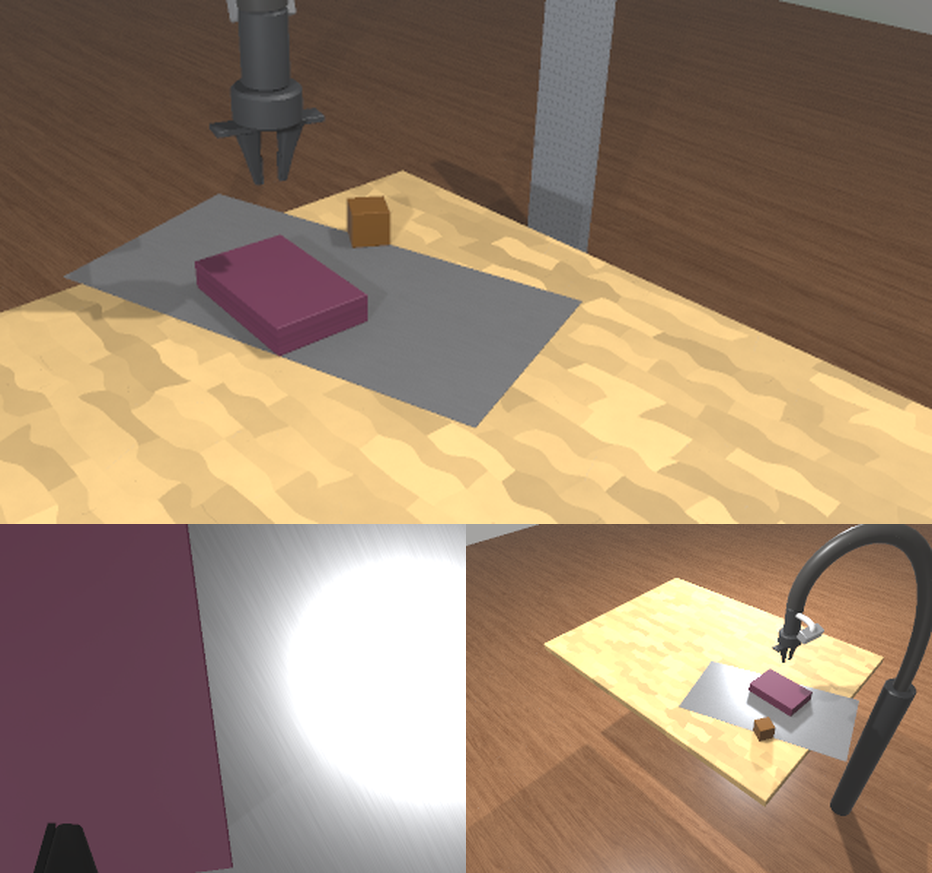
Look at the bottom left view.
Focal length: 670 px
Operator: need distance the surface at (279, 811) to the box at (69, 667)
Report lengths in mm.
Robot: around 119 mm
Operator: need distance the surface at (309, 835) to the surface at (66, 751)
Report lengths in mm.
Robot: around 121 mm
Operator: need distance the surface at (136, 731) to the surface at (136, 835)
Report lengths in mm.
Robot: around 45 mm
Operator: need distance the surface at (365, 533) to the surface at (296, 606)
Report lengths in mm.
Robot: around 37 mm
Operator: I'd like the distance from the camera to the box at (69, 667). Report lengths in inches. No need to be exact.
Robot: around 9 in
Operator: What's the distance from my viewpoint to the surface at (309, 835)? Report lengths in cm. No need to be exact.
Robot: around 31 cm
